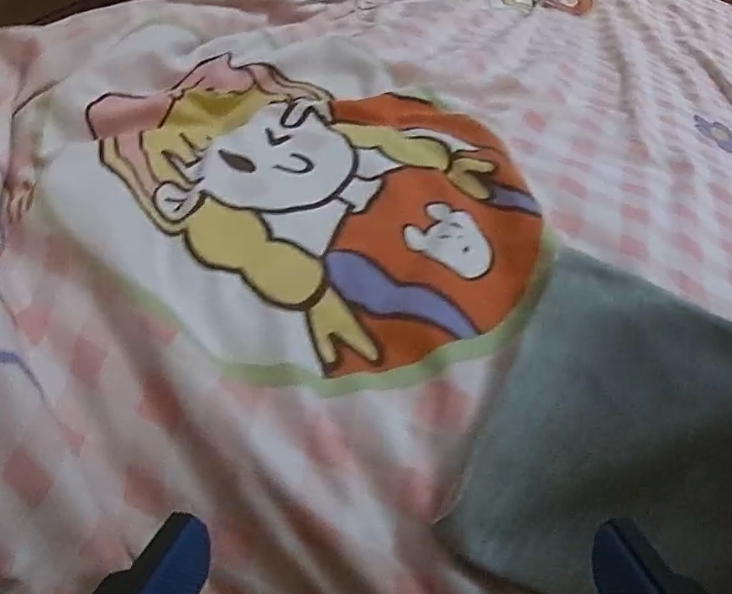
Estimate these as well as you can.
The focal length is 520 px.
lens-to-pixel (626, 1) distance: 61.9 centimeters
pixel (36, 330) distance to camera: 18.3 centimeters
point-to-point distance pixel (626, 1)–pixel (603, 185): 58.4 centimeters
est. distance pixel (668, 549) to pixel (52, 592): 21.1 centimeters
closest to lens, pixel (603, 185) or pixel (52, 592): Pixel (52, 592)
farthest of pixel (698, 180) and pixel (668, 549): Pixel (698, 180)
